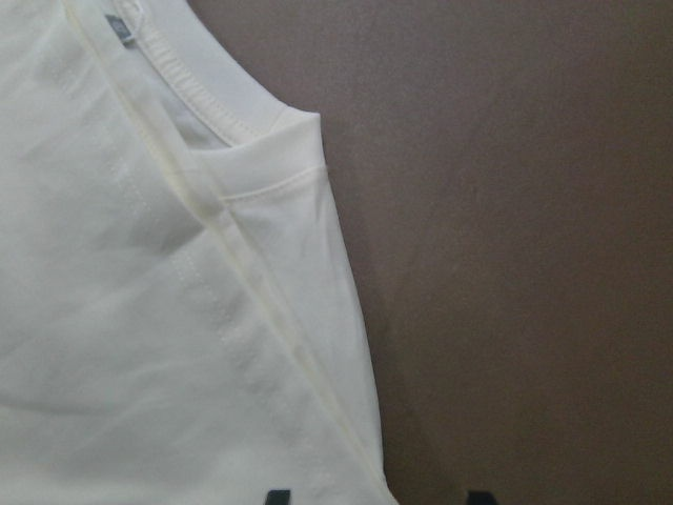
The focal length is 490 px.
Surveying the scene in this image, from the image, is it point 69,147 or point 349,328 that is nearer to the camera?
point 349,328

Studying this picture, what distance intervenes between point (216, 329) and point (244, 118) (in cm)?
8.7

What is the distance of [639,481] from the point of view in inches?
6.57

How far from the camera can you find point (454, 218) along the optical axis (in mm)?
188

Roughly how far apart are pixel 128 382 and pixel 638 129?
0.220 metres

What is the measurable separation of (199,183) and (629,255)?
168 millimetres

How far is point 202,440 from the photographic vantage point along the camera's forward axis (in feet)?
0.585

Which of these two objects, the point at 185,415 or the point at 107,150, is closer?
the point at 185,415

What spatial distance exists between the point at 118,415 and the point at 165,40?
155 mm

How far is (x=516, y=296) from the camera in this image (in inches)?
7.14

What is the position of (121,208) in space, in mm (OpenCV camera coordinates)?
(-87, -17, 197)

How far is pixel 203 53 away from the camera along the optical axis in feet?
0.683

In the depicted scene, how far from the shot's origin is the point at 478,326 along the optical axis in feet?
0.592

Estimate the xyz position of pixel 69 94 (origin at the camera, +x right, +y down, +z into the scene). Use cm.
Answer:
(-11.4, -6.7, 20.6)

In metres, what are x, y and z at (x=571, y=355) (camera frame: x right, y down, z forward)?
(0.085, 0.038, 0.176)

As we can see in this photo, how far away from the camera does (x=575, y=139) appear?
0.629ft

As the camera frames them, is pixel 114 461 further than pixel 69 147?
No

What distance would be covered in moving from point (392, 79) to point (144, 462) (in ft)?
0.581

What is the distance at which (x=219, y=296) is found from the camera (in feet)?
0.616

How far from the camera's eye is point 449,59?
20.1 centimetres
